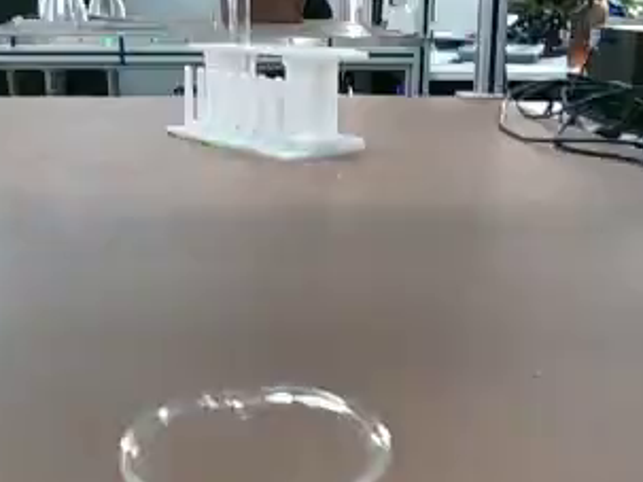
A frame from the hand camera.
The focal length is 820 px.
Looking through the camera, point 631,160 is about 31 in away.
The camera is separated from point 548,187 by 26 in.
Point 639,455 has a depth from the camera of 10 in.
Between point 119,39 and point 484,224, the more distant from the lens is point 119,39.
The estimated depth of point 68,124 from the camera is 40 in.
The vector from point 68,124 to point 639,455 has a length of 35 in.
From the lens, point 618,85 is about 42 in away.
